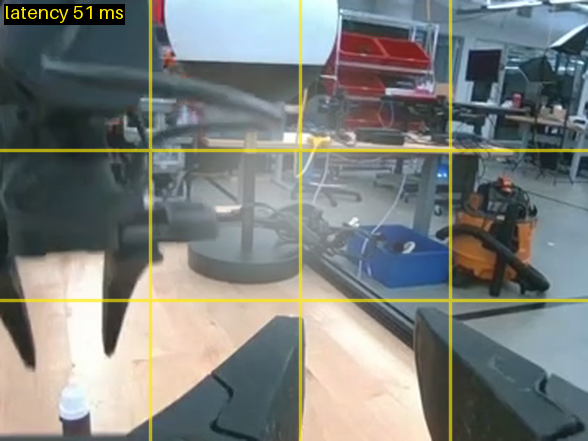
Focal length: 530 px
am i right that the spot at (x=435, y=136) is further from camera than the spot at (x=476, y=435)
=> Yep
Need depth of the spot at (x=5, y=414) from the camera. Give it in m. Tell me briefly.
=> 0.38 m or so.
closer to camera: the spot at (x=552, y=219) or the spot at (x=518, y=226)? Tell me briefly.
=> The spot at (x=518, y=226), it seems.
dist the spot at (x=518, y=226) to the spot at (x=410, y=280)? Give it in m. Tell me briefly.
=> ~0.64 m
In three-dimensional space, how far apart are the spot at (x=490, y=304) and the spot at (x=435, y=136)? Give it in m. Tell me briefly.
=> ~1.12 m
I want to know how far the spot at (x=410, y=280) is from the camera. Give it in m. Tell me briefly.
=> Approximately 2.82 m.
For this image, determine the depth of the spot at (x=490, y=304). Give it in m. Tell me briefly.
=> About 2.68 m.
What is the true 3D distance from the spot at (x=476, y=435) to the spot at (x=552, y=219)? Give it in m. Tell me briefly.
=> Roughly 4.89 m in a straight line.
